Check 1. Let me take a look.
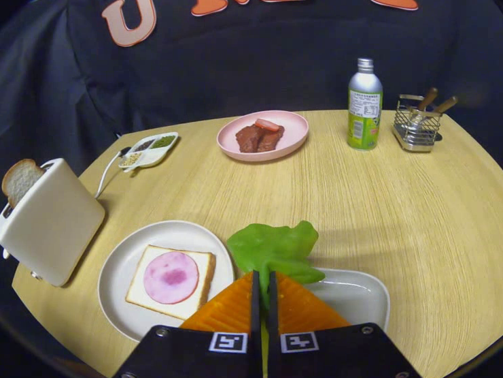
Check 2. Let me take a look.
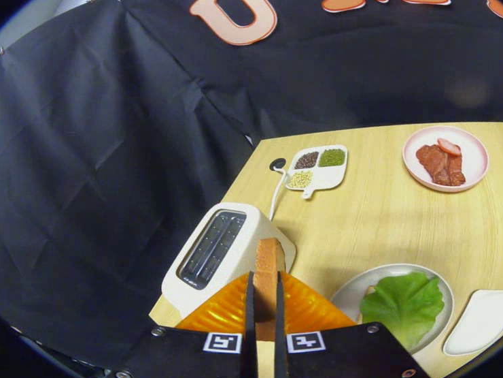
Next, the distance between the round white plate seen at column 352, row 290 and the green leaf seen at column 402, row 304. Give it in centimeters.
Estimated: 9 centimetres.
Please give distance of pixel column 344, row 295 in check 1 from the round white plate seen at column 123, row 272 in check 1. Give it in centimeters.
It comes to 29 centimetres.
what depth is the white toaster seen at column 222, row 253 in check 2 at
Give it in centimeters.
Depth: 30 centimetres.
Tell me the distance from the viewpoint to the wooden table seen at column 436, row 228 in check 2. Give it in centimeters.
Looks like 29 centimetres.
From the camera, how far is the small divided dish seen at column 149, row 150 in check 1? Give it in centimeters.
It's 56 centimetres away.
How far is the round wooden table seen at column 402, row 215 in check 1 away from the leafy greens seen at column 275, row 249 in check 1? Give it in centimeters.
It's about 22 centimetres.
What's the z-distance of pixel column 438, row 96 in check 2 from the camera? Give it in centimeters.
The camera is 41 centimetres from pixel column 438, row 96 in check 2.
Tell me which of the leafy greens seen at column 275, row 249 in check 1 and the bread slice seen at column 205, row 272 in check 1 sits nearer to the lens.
Should be the leafy greens.
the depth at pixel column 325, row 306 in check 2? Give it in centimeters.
The camera is 9 centimetres from pixel column 325, row 306 in check 2.
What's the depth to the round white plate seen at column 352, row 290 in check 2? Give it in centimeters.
Maybe 29 centimetres.
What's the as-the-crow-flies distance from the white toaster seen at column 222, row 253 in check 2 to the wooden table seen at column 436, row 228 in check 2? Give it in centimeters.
Around 37 centimetres, point to point.
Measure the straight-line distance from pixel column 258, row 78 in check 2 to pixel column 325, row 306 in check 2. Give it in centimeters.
91 centimetres or so.
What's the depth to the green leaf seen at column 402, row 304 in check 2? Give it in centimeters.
Close to 22 centimetres.
